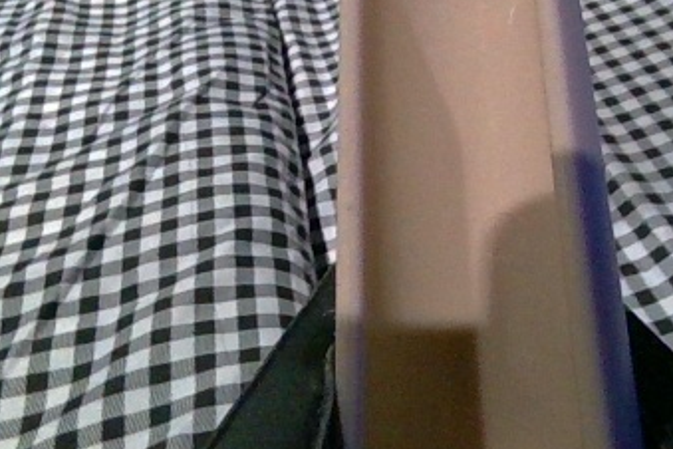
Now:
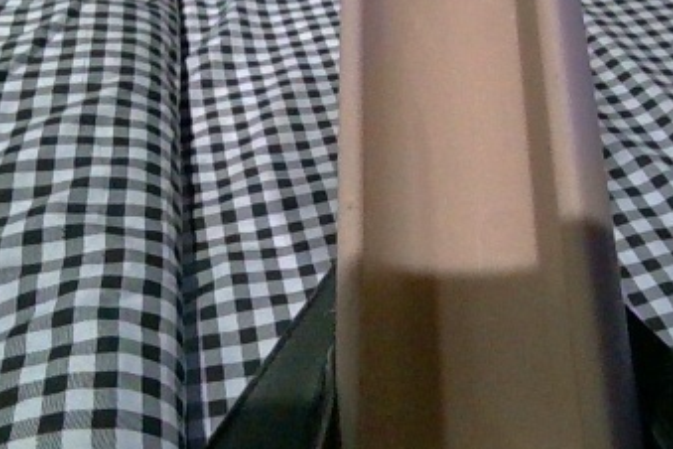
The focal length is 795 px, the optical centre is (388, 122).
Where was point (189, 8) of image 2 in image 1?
[302, 92]
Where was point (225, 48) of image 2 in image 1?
hidden
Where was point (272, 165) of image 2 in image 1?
hidden
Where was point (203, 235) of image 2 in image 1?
hidden
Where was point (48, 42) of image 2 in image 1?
[147, 183]
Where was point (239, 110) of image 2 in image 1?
hidden
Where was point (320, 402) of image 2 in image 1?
on the gripper
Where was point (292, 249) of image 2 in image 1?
hidden
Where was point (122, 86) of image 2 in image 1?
[238, 237]
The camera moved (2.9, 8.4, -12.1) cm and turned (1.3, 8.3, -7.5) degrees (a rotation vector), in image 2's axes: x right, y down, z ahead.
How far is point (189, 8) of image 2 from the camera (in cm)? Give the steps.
Same point in image 1: (302, 92)
Lens distortion: small
Corrected for the turn = (302, 92) rotated by (-1.3, -8.3, 7.5) degrees = (187, 91)
Disparity in y = 91 - 8 = 83 px
Pixels from centre = 91 - 122 = -31 px
Depth = (focal length · move down - pixels from centre · move ahead) / disparity = (795 · 8.4 - (-31) · (-12.1)) / 83 = (6678 - 375.1) / 83 = 6302.9 / 83 = 75.9 cm
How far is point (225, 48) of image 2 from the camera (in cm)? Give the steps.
Same point in image 1: hidden, so can't triangulate
Estimated depth ≈ 71.0 cm
